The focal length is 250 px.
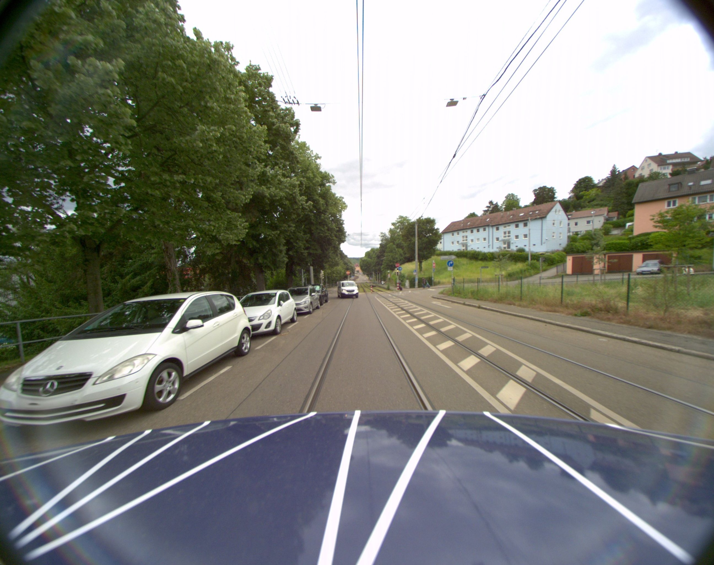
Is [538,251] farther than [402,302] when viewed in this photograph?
Yes

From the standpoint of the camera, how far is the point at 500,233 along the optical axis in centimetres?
6444

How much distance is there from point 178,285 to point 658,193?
68131 mm

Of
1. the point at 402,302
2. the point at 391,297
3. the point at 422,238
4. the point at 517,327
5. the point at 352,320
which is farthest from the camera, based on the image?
the point at 422,238

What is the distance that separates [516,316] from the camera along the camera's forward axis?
1080cm

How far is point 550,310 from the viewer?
35.1 feet

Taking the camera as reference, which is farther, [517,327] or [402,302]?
[402,302]

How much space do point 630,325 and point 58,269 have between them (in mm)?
30671

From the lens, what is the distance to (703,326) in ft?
20.9

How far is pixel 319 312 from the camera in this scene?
48.5 ft

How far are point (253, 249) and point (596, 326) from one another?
19.0 metres

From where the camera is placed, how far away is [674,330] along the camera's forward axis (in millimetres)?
6642

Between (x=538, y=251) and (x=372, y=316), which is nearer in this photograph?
(x=372, y=316)

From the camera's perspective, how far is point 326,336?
7983 mm

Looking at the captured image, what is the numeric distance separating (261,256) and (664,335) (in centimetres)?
1983

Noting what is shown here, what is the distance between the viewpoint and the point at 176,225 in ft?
23.9

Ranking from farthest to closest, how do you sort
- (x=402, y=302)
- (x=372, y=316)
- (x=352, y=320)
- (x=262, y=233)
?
(x=402, y=302)
(x=262, y=233)
(x=372, y=316)
(x=352, y=320)

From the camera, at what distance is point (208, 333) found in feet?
15.1

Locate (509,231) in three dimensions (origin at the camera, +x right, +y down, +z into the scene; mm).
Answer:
(37766, -13392, 62853)

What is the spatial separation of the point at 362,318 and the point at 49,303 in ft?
75.2

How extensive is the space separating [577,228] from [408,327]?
9584 cm

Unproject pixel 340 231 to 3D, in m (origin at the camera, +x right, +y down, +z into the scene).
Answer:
(-1.76, -5.38, 25.10)

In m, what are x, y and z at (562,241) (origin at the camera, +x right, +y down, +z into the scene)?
(47.74, -10.19, 58.63)
